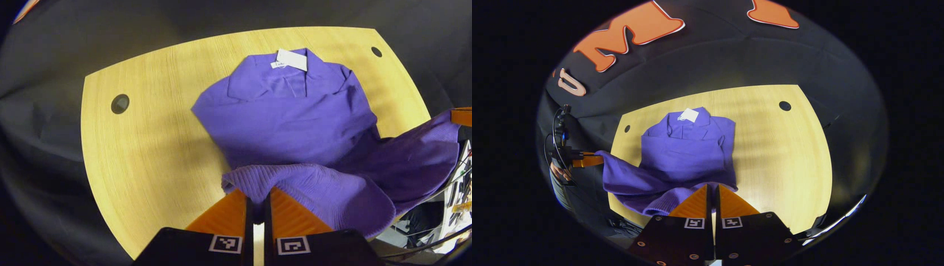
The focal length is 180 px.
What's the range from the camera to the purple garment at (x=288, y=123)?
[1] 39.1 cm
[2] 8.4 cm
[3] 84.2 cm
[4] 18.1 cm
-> 1
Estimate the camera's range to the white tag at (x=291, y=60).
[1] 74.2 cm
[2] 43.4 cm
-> 2
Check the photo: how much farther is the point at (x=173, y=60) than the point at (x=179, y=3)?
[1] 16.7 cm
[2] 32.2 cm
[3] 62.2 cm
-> 1
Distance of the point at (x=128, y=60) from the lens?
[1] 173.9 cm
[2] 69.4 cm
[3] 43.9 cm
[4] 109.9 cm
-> 3
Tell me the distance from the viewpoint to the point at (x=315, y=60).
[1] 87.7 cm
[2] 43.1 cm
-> 2
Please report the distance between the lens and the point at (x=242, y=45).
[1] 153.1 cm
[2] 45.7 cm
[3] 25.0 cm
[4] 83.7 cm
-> 2
